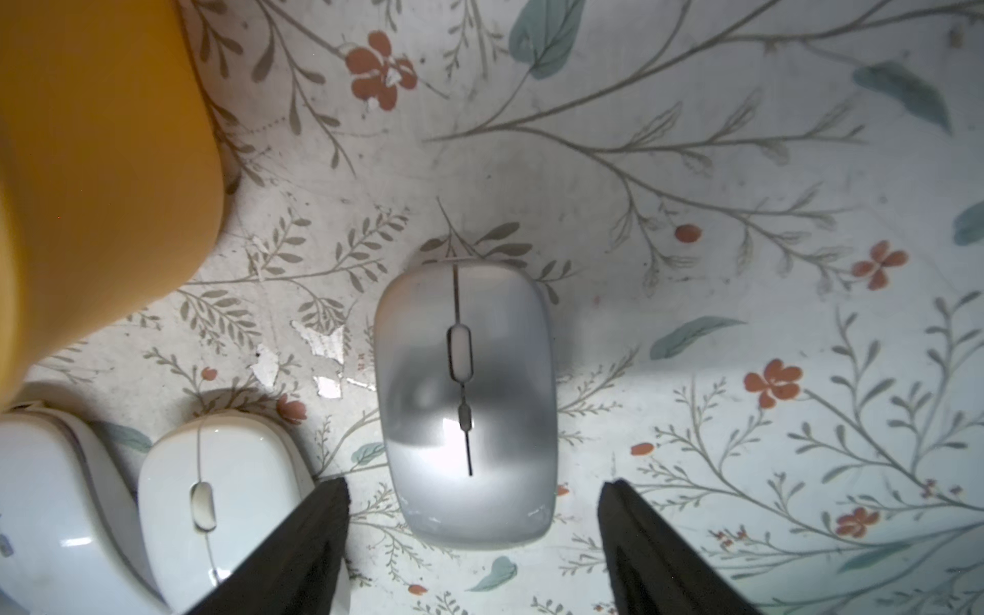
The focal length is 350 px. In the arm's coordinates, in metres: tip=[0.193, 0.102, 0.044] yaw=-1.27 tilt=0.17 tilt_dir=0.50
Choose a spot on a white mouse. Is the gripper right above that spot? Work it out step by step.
White mouse: at (223, 472)
Going straight down, the gripper lands at: (480, 453)
Offset right in the image: about -0.092 m
Offset up in the image: about -0.016 m
Image right, in the arm's axes = (cos(yaw), sin(yaw)) = (cos(-1.27), sin(-1.27)) = (0.296, -0.955)
Image up, in the arm's axes = (-sin(yaw), cos(yaw)) = (0.955, 0.296)
Move = offset right * image right + offset up * image up = -0.092 * (0.296, -0.955) + (-0.016) * (0.955, 0.296) = (-0.043, 0.083) m
New position = tip + move = (0.193, 0.102) + (-0.043, 0.083) = (0.150, 0.185) m
Length of the move = sqrt((-0.043)^2 + 0.083^2) = 0.093 m
Lined up (within 0.02 m)? 0.093 >= 0.02, so no
